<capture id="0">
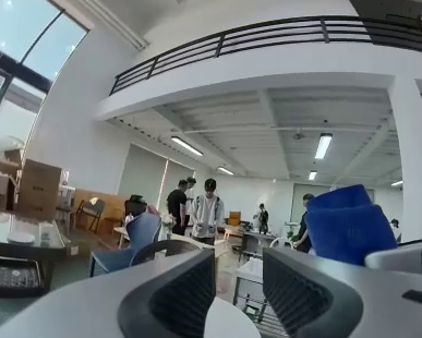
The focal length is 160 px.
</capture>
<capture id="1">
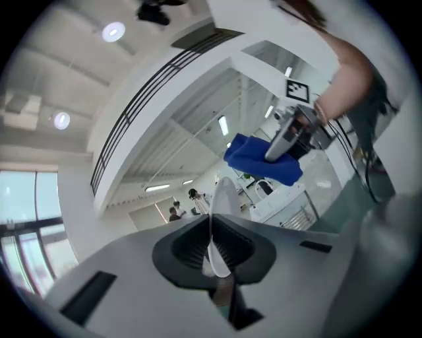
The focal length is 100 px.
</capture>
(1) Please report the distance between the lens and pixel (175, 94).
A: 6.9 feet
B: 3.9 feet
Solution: B
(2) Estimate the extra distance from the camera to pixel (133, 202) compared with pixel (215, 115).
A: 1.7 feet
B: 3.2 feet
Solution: B
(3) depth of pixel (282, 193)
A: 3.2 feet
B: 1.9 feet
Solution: A
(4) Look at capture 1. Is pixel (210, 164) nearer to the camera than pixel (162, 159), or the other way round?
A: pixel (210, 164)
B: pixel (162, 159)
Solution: B
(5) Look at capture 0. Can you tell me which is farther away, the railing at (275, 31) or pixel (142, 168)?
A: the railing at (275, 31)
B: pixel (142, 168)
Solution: B
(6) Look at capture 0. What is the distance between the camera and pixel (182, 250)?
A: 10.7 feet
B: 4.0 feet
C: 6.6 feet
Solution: B
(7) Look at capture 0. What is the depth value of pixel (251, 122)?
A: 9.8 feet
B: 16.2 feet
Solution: A
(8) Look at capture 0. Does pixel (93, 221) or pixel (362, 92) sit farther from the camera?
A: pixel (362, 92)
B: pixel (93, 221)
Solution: B
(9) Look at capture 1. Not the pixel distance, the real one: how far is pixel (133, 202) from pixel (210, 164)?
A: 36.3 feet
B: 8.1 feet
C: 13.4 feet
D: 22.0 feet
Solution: C
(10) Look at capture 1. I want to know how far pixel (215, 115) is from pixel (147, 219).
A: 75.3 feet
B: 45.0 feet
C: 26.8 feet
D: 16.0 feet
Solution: D
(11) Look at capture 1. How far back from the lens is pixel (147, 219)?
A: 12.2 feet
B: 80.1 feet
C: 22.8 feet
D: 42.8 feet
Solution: A
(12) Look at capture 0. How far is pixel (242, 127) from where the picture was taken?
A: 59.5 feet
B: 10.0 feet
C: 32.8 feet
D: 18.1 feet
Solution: B
